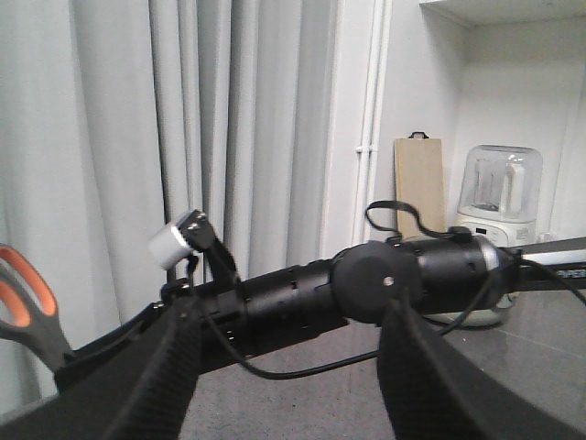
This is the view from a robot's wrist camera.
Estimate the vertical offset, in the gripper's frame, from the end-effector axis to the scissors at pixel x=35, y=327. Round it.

down 11 cm

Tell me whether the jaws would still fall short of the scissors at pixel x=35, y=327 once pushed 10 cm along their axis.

yes

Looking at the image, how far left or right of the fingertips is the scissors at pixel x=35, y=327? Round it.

left 17 cm

